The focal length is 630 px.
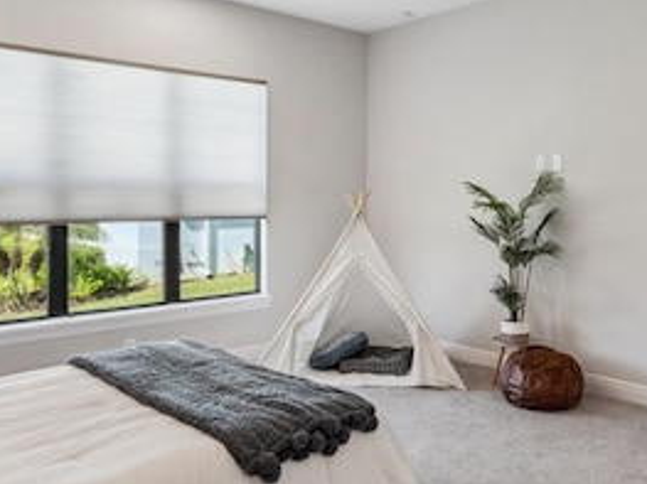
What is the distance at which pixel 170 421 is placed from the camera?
221 cm

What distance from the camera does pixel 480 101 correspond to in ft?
15.4

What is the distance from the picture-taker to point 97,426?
7.36ft

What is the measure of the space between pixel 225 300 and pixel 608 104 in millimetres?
3106

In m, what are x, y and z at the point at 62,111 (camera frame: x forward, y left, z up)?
(4.20, 1.60, 0.85)

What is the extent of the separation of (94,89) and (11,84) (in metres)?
0.48

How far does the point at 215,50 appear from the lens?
4768 millimetres

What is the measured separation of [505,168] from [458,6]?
135 centimetres

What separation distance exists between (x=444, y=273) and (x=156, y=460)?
3.57 meters

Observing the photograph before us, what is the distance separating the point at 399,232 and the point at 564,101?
1.87m

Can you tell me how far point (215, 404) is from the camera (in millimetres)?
2261

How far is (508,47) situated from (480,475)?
2997 mm

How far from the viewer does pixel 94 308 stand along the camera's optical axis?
456 centimetres

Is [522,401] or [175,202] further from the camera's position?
[175,202]

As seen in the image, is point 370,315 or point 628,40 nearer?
point 628,40

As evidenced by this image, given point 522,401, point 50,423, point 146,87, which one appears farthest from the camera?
point 146,87

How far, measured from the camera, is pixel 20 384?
269cm

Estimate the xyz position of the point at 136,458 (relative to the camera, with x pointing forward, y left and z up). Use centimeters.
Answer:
(191, 49, -59)

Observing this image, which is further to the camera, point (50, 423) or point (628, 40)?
point (628, 40)

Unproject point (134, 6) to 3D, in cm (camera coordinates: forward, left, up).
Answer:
(440, 125, 163)

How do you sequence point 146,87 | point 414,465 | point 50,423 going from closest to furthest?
point 50,423, point 414,465, point 146,87

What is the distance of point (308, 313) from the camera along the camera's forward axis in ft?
15.0

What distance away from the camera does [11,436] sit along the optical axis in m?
2.23
